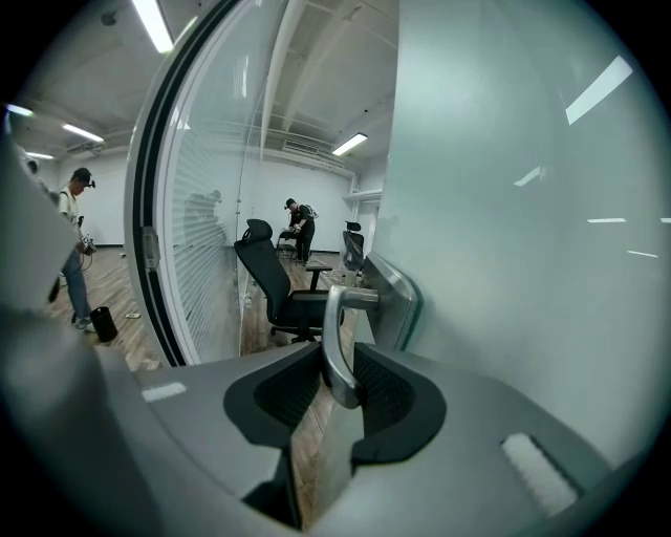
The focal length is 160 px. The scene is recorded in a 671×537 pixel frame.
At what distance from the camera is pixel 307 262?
3.458 m

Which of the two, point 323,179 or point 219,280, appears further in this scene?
point 323,179

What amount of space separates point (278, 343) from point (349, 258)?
67.66 inches

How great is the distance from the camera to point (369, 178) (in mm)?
3735

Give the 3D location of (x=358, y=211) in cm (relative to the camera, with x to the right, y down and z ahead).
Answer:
(53.1, -149.3, 428.8)

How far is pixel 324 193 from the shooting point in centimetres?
394.4

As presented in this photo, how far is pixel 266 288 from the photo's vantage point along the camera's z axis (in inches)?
36.73

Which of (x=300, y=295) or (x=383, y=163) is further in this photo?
(x=383, y=163)

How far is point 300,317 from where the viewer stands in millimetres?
1026

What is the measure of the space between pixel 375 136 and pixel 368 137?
6.28 inches

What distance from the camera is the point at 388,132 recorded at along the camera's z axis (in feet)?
8.053

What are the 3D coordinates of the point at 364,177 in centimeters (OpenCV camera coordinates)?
(67.5, -232.4, 389.5)

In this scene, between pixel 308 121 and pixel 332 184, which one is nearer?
pixel 308 121

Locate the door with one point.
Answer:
(524, 211)

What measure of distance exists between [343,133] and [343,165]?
89.9cm

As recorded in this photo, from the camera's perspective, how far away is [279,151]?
2985 mm

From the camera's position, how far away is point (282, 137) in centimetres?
285.1

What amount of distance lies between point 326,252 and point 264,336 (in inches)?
129.28

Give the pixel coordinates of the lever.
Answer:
(337, 346)
